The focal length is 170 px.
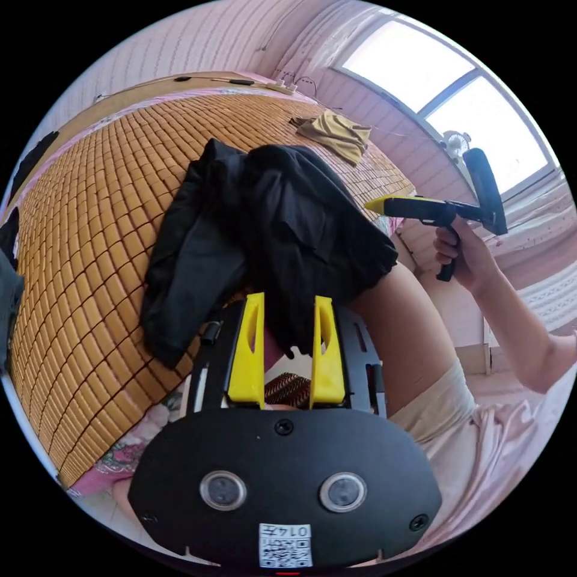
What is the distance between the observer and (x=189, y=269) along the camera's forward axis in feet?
0.501

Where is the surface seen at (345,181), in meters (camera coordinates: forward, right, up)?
(0.342, 0.130, 0.268)

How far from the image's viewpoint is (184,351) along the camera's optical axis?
0.447ft

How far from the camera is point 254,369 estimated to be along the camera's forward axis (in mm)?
70

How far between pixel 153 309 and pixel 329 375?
0.522ft

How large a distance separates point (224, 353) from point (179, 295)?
0.107 m

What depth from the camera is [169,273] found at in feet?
0.480

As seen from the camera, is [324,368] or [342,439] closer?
[342,439]

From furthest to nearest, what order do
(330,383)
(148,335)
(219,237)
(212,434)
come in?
(219,237) > (148,335) > (330,383) > (212,434)

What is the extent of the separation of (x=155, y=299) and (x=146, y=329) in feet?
0.100

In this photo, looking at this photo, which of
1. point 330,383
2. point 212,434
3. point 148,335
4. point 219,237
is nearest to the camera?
point 212,434

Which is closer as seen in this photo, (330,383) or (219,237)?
(330,383)

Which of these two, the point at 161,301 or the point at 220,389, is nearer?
the point at 220,389

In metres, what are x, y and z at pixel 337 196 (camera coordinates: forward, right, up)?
(0.169, 0.052, 0.109)

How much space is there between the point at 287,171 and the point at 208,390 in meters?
0.203

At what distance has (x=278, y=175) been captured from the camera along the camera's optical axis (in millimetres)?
158

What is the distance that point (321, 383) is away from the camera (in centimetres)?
6.5

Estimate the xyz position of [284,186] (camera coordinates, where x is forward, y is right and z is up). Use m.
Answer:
(0.160, -0.008, 0.114)

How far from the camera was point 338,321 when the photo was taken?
0.313 feet

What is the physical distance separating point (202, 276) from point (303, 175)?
153 millimetres

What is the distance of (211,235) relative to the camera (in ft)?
0.562

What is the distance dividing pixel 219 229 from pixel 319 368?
0.177 m

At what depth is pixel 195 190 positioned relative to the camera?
182mm
